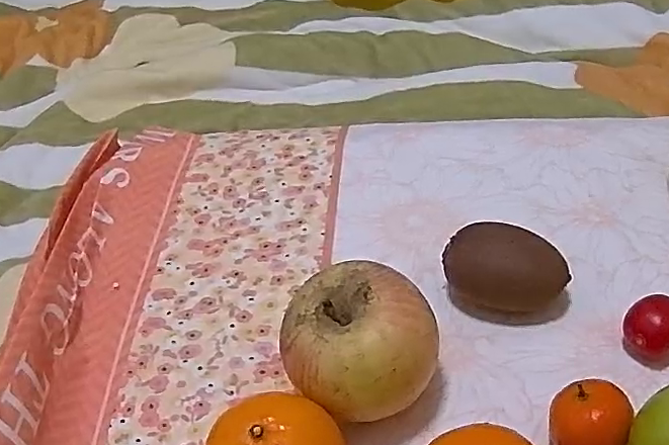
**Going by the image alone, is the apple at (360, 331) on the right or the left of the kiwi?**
left

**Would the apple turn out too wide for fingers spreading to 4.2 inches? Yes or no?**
no

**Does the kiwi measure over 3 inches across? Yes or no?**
no

